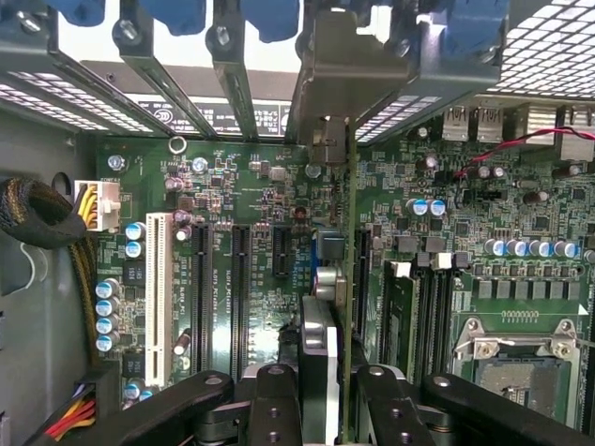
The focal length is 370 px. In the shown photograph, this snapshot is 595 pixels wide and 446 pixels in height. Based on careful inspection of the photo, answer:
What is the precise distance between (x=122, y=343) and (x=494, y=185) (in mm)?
216

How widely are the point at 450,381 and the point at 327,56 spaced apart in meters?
0.091

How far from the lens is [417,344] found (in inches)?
7.94

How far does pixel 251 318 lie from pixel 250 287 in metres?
0.017

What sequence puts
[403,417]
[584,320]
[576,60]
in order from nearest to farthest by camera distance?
[403,417]
[576,60]
[584,320]

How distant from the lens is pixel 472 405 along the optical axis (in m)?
0.089

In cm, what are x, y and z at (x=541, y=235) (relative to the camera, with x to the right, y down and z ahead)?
(13.6, 0.7, 20.5)

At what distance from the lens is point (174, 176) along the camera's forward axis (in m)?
0.188

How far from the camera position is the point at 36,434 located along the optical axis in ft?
0.480

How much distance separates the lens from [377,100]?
0.107 m

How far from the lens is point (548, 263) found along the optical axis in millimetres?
205

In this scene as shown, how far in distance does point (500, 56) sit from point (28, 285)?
174mm

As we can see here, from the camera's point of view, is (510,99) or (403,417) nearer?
(403,417)

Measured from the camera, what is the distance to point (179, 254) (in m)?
0.190

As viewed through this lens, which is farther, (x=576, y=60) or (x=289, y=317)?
(x=289, y=317)

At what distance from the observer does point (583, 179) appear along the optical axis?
20.5 centimetres

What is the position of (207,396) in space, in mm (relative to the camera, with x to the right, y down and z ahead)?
(-22, 43, 91)
